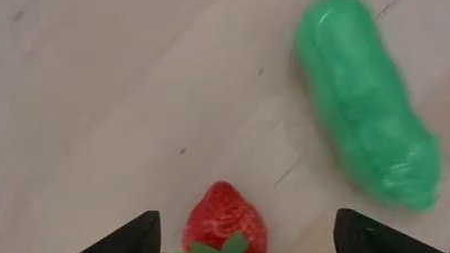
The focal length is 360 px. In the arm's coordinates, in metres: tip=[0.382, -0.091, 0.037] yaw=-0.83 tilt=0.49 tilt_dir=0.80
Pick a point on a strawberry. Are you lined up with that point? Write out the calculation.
Strawberry: pixel (224, 219)
Going straight down, the gripper lands at: (237, 225)
Gap right in the picture ≈ -0.004 m
Gap up in the picture ≈ 0.002 m
Picture right, in the arm's axes = (cos(yaw), sin(yaw)) = (cos(-0.83), sin(-0.83)) = (0.675, -0.738)
Picture up, in the arm's axes = (-sin(yaw), cos(yaw)) = (0.738, 0.675)
Move = gap right × picture right + gap up × picture up = -0.004 × (0.675, -0.738) + 0.002 × (0.738, 0.675) = (-0.001, 0.004) m
Target = tip + move = (0.382, -0.091) + (-0.001, 0.004) = (0.381, -0.087) m
Length of the move = √((-0.001)² + 0.004²) = 0.004 m
Lined up (within 0.02 m)? 0.004 < 0.02, so yes
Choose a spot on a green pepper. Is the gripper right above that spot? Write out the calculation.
Green pepper: pixel (364, 99)
Going straight down, the gripper lands at: (237, 225)
Gap right in the picture ≈ 0.044 m
Gap up in the picture ≈ 0.042 m
Picture right, in the arm's axes = (cos(yaw), sin(yaw)) = (cos(-0.83), sin(-0.83)) = (0.675, -0.738)
Picture up, in the arm's axes = (-sin(yaw), cos(yaw)) = (0.738, 0.675)
Move = gap right × picture right + gap up × picture up = 0.044 × (0.675, -0.738) + 0.042 × (0.738, 0.675) = (0.061, -0.004) m
Target = tip + move = (0.382, -0.091) + (0.061, -0.004) = (0.443, -0.095) m
Length of the move = √(0.061² + (-0.004)²) = 0.061 m
Lined up (within 0.02 m)? 0.061 ≥ 0.02, so no
